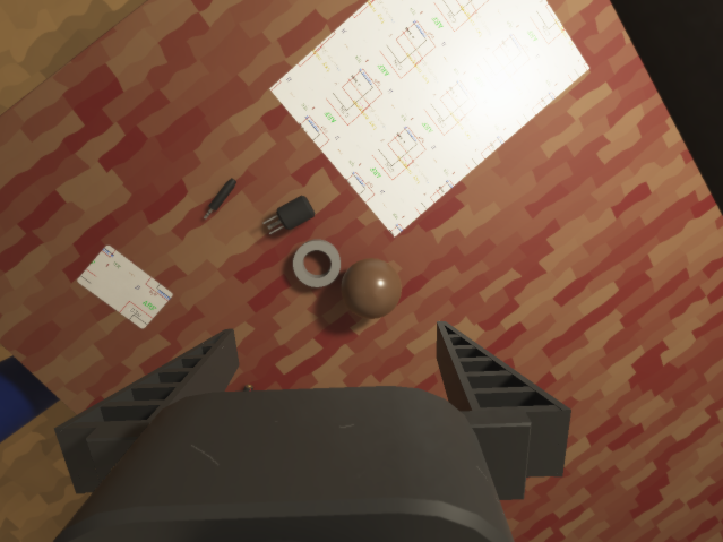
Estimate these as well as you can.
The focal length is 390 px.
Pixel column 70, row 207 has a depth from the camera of 42.5 centimetres.
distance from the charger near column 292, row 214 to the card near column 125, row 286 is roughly 20.8 centimetres
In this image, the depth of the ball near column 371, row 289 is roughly 39.5 centimetres.
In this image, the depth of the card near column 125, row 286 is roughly 44.2 centimetres.
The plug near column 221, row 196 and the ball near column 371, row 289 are 19.1 centimetres apart.
